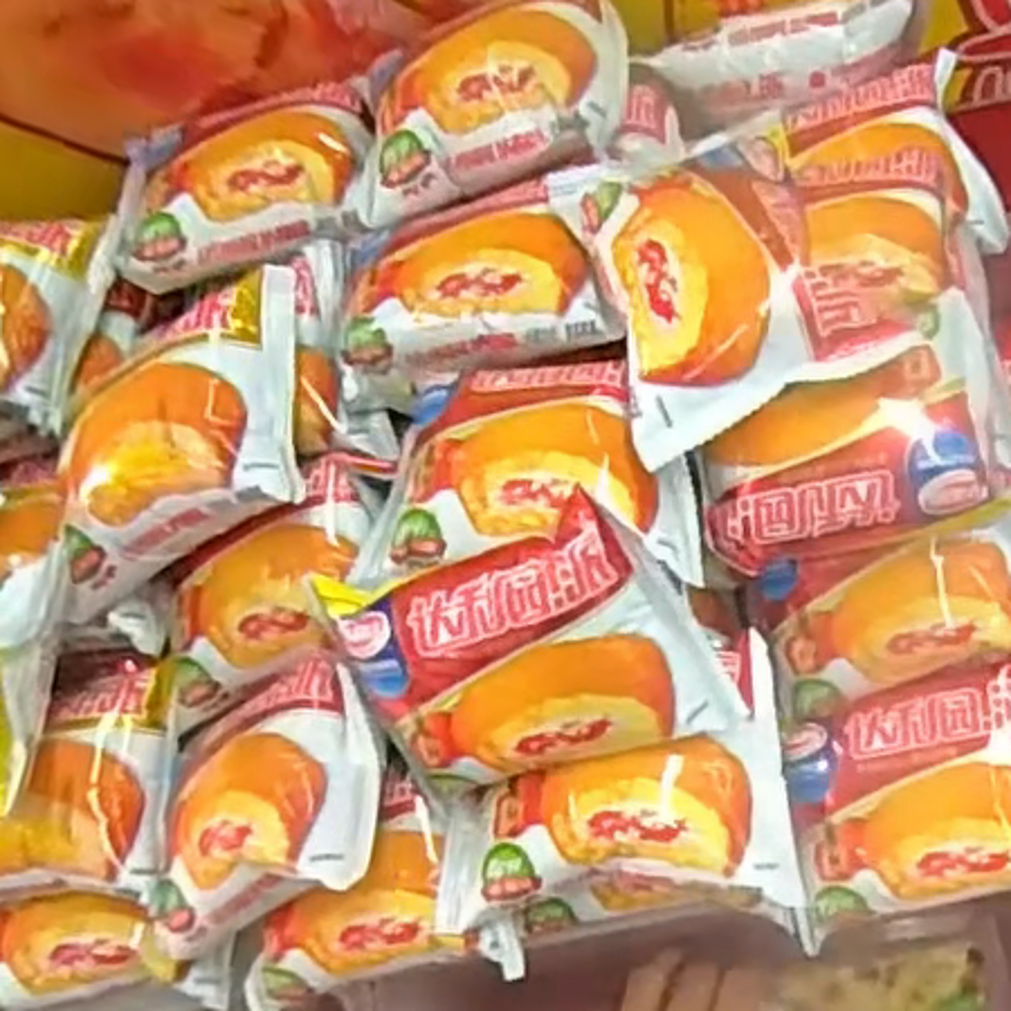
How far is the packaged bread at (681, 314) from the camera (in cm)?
35.1
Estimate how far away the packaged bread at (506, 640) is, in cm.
34.8
